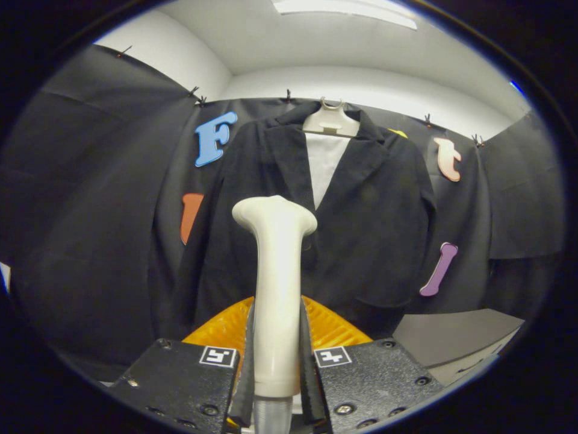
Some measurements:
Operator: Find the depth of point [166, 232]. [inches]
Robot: Approximately 34.5 inches.
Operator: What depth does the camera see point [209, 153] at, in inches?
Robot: It's about 36.0 inches away.
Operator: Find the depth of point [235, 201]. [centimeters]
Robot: Looks like 33.9 centimeters.
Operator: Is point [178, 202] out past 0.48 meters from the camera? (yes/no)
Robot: yes
